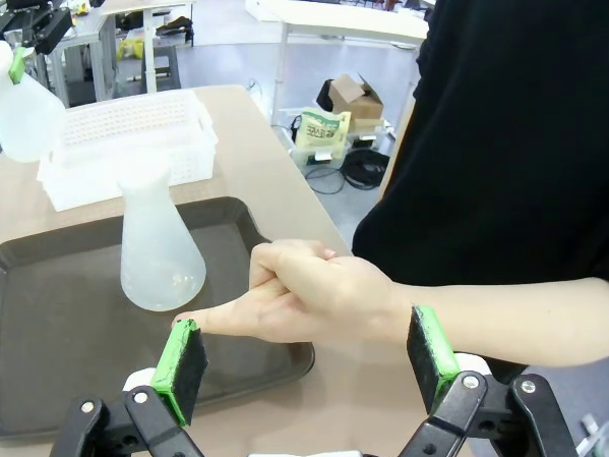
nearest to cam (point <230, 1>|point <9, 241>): Point <9, 241>.
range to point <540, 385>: 3.1 inches.
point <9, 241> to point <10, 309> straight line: 4.0 inches.
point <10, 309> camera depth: 14.1 inches.
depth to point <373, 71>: 154.7 inches.
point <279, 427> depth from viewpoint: 12.9 inches.
